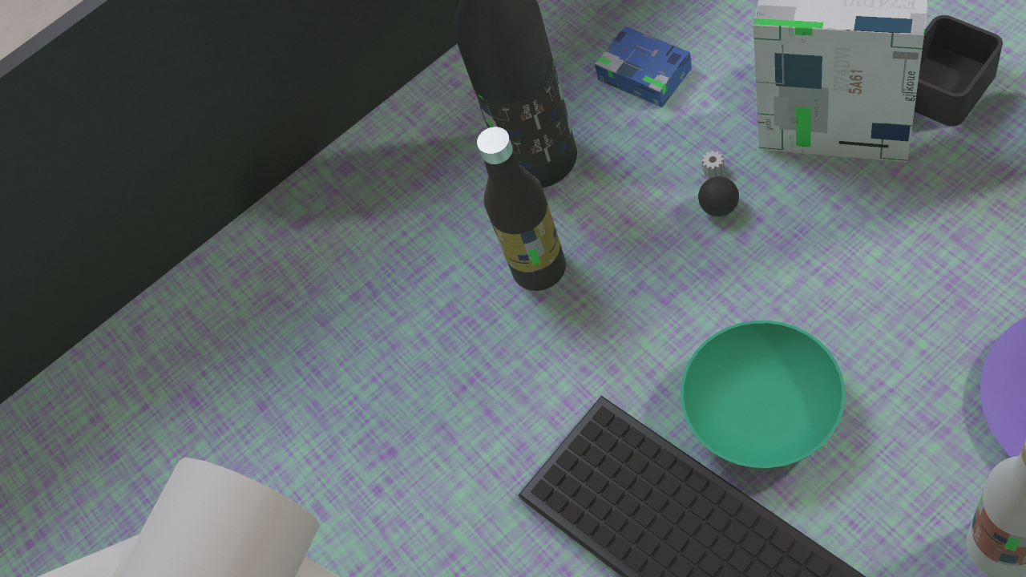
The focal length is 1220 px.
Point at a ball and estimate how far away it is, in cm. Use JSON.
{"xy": [718, 196], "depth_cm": 126.9}
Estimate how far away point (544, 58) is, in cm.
121.6
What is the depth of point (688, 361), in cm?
118.0
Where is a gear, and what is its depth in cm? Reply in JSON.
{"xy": [712, 164], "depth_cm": 131.1}
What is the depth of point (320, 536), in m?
1.214
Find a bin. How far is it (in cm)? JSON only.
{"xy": [955, 69], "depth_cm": 133.2}
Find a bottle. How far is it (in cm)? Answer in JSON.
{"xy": [520, 215], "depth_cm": 118.2}
